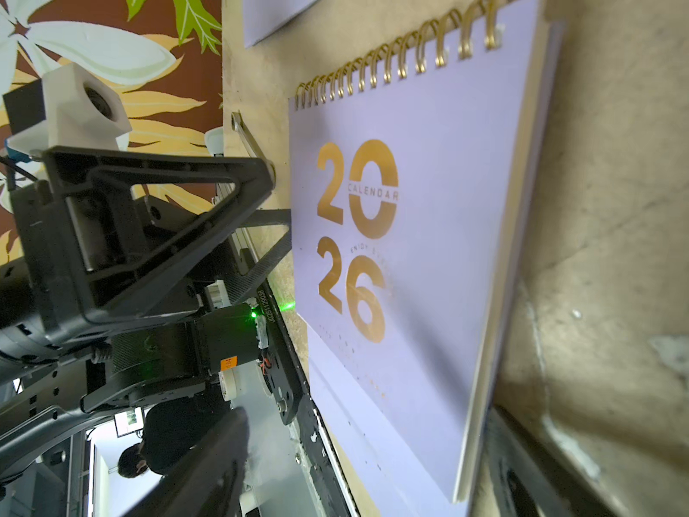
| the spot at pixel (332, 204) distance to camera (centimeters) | 15.0 |
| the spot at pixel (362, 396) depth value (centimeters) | 16.6 |
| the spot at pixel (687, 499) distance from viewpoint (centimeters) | 5.8 |
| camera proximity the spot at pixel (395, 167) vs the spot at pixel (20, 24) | spot at pixel (395, 167) |
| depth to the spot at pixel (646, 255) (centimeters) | 5.9 |
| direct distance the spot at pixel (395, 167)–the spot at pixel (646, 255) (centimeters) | 7.1 |
